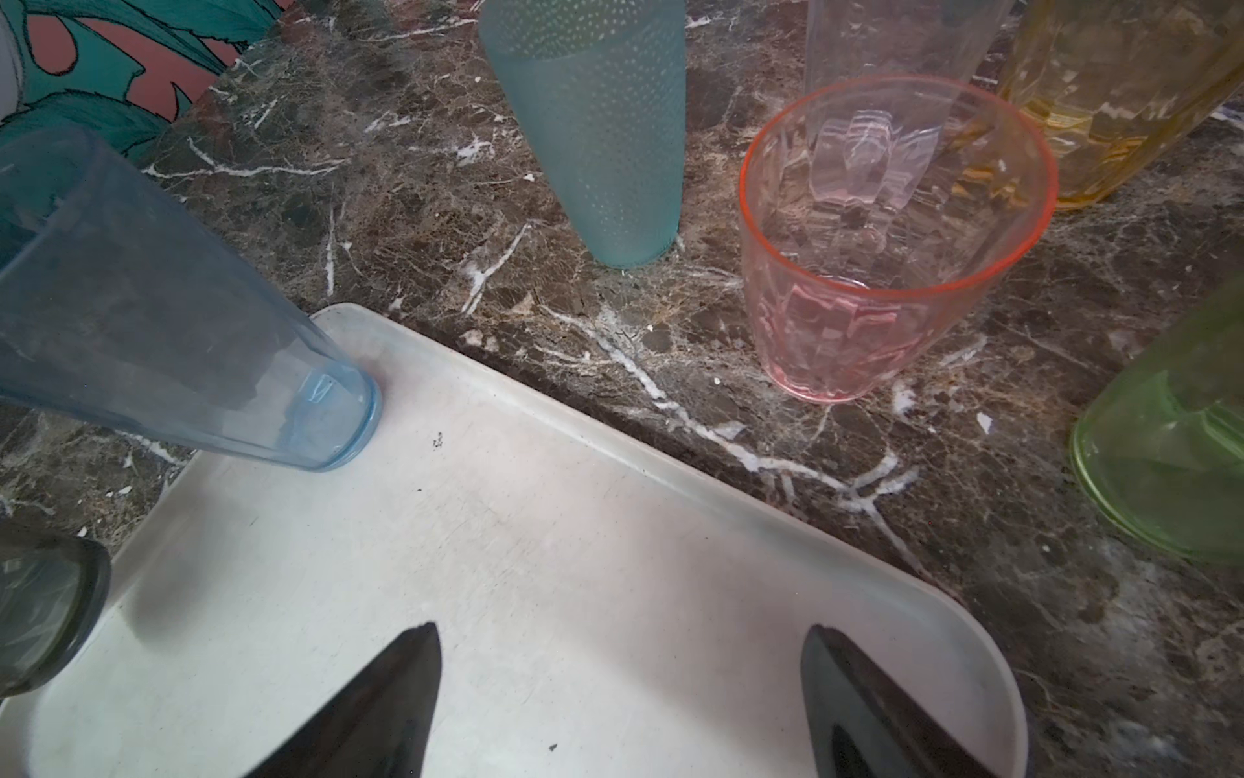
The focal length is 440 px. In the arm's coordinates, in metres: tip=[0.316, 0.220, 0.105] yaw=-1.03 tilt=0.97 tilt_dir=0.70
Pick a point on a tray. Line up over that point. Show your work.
Tray: pixel (624, 595)
Spot straight below the gripper: (662, 649)
Offset right in the image ≈ -0.015 m
Offset up in the image ≈ 0.018 m
Image right, in the arm's axes = (cos(yaw), sin(yaw)) = (cos(-1.03), sin(-1.03)) = (0.515, -0.857)
Image up, in the arm's axes = (-sin(yaw), cos(yaw)) = (0.857, 0.515)
Move = offset right × image right + offset up × image up = -0.015 × (0.515, -0.857) + 0.018 × (0.857, 0.515) = (0.008, 0.022) m
New position = tip + move = (0.316, 0.220) + (0.008, 0.022) = (0.324, 0.242) m
Distance to move = √(0.008² + 0.022²) = 0.023 m
Lined up before moving (within 0.02 m)? 0.023 ≥ 0.02, so no
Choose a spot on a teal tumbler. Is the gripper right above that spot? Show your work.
Teal tumbler: pixel (589, 60)
Spot straight below the gripper: (662, 649)
Offset right in the image ≈ -0.001 m
Offset up in the image ≈ 0.167 m
Image right, in the arm's axes = (cos(yaw), sin(yaw)) = (cos(-1.03), sin(-1.03)) = (0.515, -0.857)
Image up, in the arm's axes = (-sin(yaw), cos(yaw)) = (0.857, 0.515)
Move = offset right × image right + offset up × image up = -0.001 × (0.515, -0.857) + 0.167 × (0.857, 0.515) = (0.143, 0.087) m
New position = tip + move = (0.316, 0.220) + (0.143, 0.087) = (0.459, 0.307) m
Distance to move = √(0.143² + 0.087²) = 0.167 m
Lined up (within 0.02 m)? 0.167 ≥ 0.02, so no
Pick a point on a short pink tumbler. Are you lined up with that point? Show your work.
Short pink tumbler: pixel (891, 203)
Spot straight below the gripper: (662, 649)
Offset right in the image ≈ 0.105 m
Offset up in the image ≈ 0.144 m
Image right, in the arm's axes = (cos(yaw), sin(yaw)) = (cos(-1.03), sin(-1.03)) = (0.515, -0.857)
Image up, in the arm's axes = (-sin(yaw), cos(yaw)) = (0.857, 0.515)
Move = offset right × image right + offset up × image up = 0.105 × (0.515, -0.857) + 0.144 × (0.857, 0.515) = (0.177, -0.016) m
New position = tip + move = (0.316, 0.220) + (0.177, -0.016) = (0.493, 0.204) m
Distance to move = √(0.177² + (-0.016)²) = 0.178 m
Lined up (within 0.02 m)? 0.178 ≥ 0.02, so no
